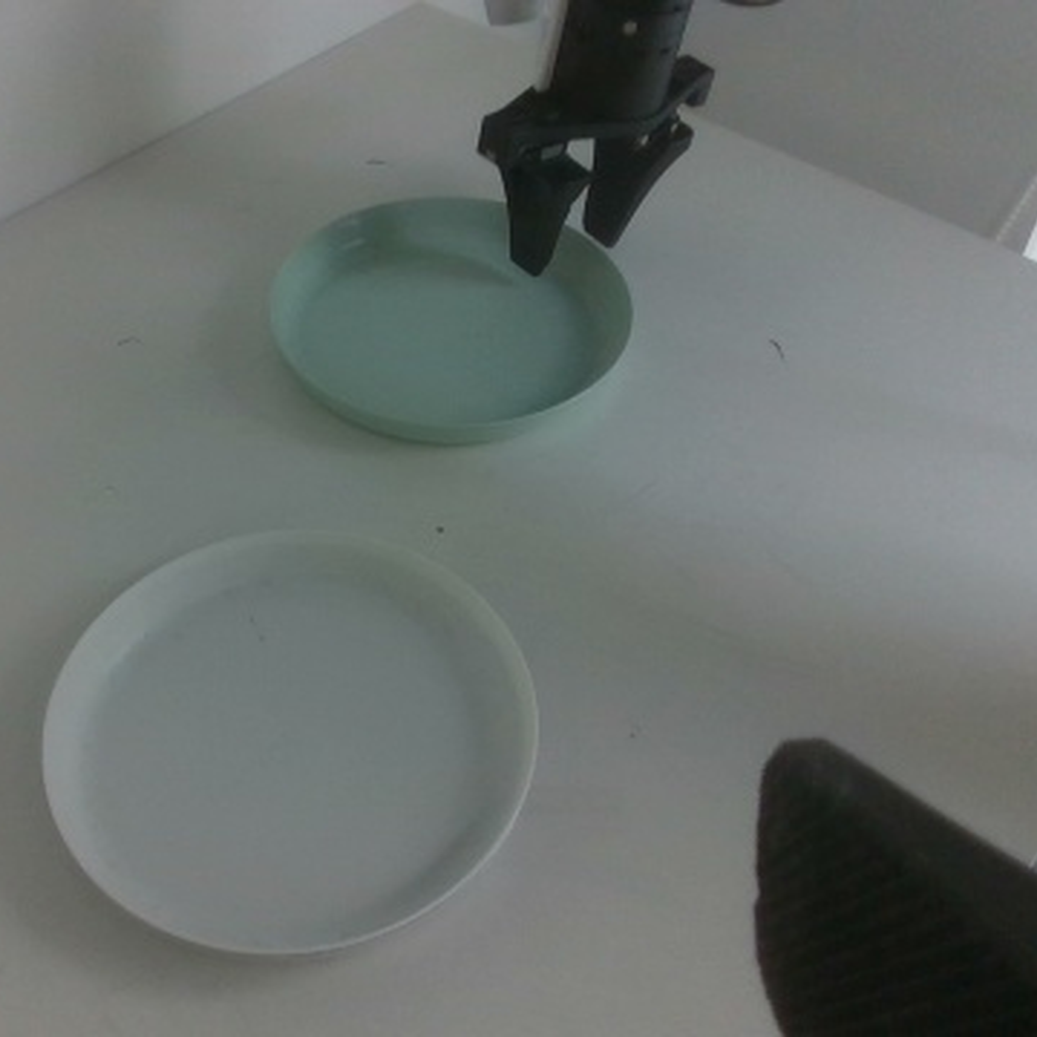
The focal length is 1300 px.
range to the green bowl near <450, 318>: 71.0 centimetres
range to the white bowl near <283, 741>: 51.5 centimetres
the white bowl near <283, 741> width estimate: 19.0 centimetres
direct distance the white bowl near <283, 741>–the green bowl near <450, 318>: 29.0 centimetres
